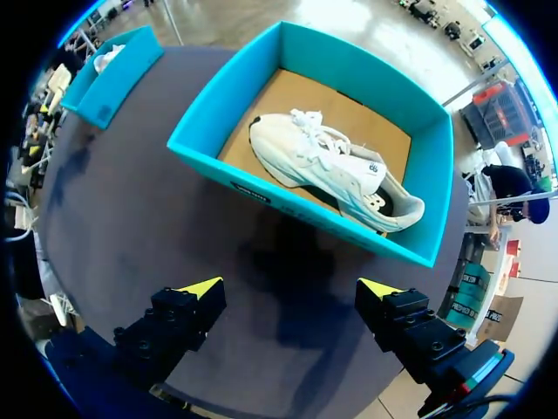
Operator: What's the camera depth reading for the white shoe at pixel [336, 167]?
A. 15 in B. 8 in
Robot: B. 8 in
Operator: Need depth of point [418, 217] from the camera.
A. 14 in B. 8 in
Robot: B. 8 in
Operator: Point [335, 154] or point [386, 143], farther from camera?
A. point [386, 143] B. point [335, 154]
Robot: A. point [386, 143]
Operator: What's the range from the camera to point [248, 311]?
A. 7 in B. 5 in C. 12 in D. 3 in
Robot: C. 12 in
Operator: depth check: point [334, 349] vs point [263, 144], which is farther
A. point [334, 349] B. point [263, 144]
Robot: A. point [334, 349]
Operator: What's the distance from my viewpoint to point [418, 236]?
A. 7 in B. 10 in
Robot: B. 10 in
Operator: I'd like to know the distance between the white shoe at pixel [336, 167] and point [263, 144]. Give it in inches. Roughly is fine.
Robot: 4 in
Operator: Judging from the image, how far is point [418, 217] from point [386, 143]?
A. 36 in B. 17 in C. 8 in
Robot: C. 8 in
